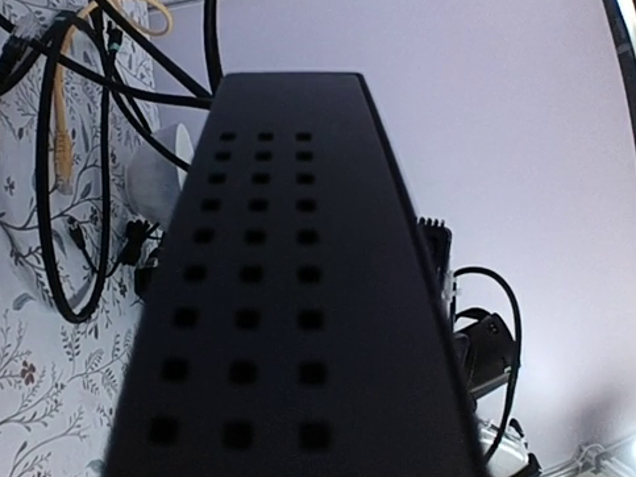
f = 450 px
(1) How far away from the viewer does the surface at (612, 45) sit? Report lengths in centimeters.
Solution: roughly 76.8 cm
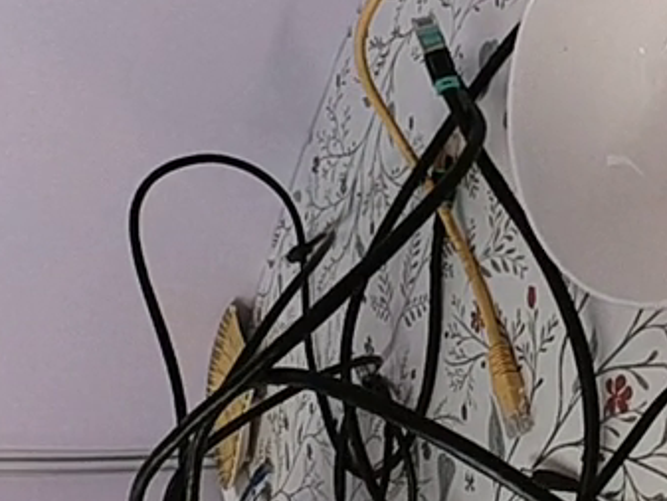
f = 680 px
(2) How far away from the viewer does the surface at (666, 208) sit? Report lengths in centimeters.
Solution: roughly 17.9 cm
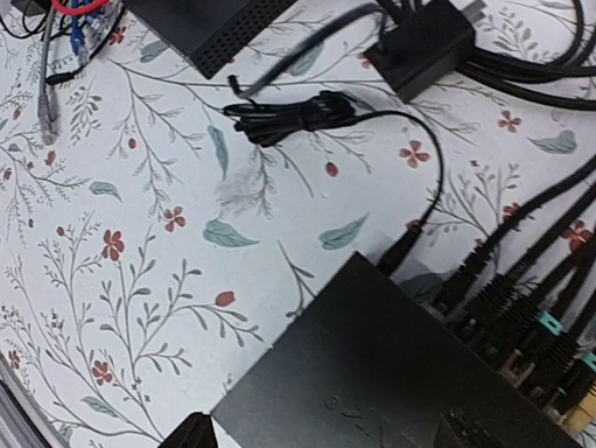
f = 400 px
(3) How far away from the viewer does the surface at (34, 440) sit? Report lengths in centimeters.
Solution: roughly 21.7 cm
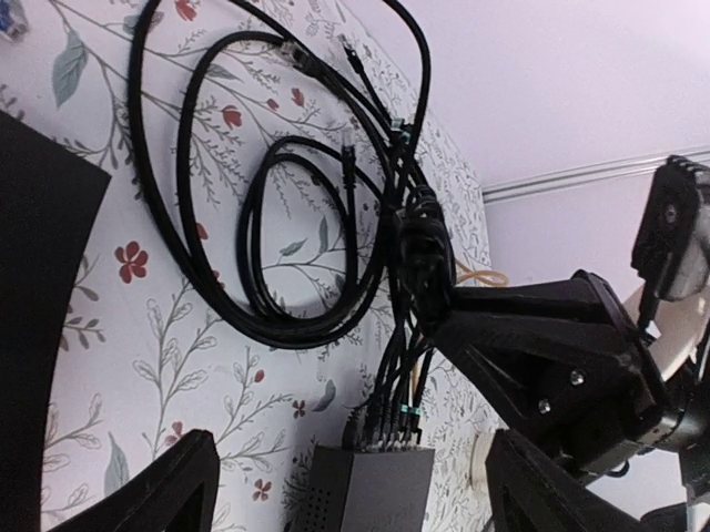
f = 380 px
(4) How far away from the viewer does the surface at (488, 200) sit? Report lengths in centimeters.
Solution: roughly 83.6 cm
